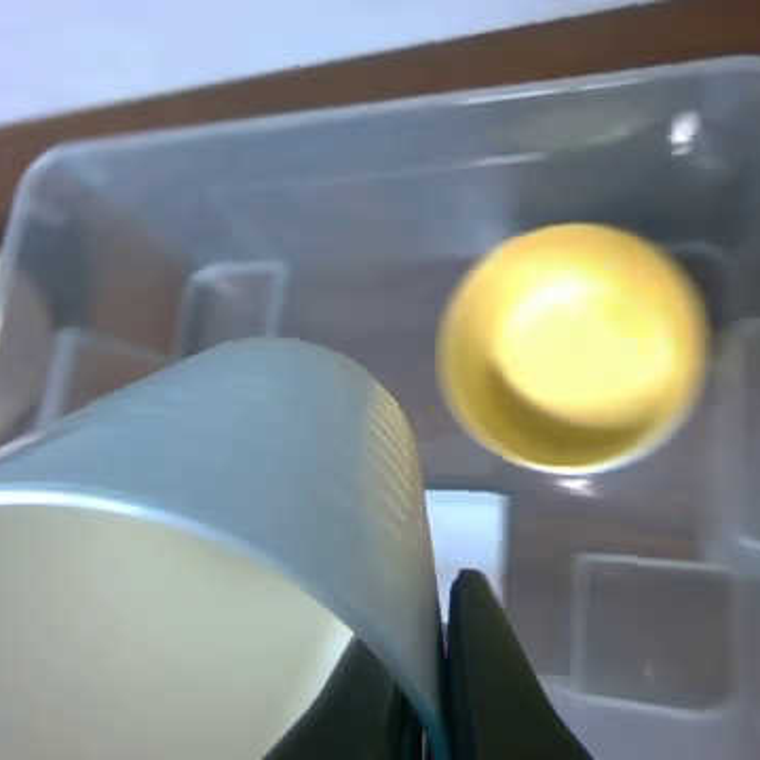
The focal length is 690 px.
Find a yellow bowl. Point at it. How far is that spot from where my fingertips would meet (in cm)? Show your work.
Where the fingertips would meet: pixel (427, 629), depth ~ 9.5 cm
Yellow bowl: pixel (573, 328), depth ~ 33.0 cm
Ahead = object depth - fingertip depth = 33.0 - 9.5 = 23.5 cm
Right of the fingertips ~ 7.0 cm
Down from the fingertips ~ -5.8 cm
Total distance = sqrt(ahead**2 + right**2 + down**2) = sqrt(23.5**2 + 7.0**2 + (-5.8)**2) = 25.2 cm
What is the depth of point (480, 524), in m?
0.376
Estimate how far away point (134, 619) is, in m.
0.129
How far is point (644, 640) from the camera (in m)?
0.336
